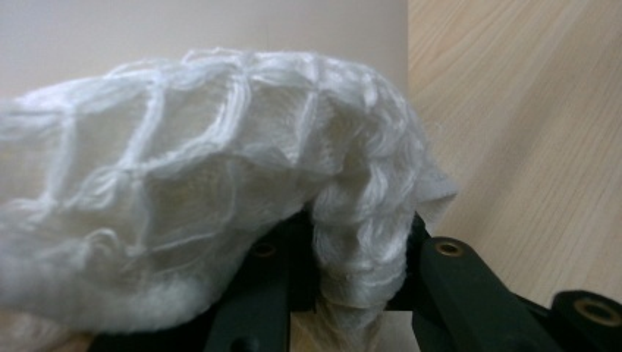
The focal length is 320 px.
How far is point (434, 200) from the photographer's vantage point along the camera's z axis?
0.288 feet

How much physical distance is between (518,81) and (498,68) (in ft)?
0.054

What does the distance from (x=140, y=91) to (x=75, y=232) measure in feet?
0.085

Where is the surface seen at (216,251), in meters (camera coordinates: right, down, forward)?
(-0.018, 0.014, 0.061)

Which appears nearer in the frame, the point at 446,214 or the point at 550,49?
the point at 446,214

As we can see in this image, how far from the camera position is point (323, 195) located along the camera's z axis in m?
0.069

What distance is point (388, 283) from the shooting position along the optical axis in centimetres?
7.1

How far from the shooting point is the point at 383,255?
7.0cm

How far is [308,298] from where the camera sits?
0.077 metres

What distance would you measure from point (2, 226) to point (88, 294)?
1.7cm

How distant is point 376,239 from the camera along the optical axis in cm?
7.0

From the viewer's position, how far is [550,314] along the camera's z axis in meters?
0.060

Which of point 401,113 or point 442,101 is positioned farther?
point 442,101

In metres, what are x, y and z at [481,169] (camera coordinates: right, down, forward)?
(0.088, -0.004, 0.164)

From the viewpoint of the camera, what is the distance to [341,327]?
77mm

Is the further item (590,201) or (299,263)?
(590,201)

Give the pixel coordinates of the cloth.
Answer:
[220,191]

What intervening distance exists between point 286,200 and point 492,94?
17.3 centimetres
